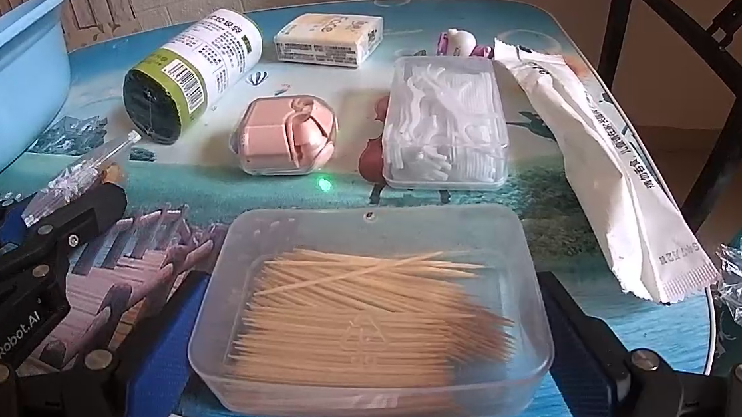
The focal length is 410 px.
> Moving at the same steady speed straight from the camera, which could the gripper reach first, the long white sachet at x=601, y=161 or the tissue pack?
The long white sachet.
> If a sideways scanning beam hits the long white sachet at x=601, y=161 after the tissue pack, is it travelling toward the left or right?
Right.
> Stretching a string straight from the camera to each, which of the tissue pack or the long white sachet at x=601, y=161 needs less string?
The long white sachet.
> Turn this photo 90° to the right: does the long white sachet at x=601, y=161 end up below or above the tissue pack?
Below.
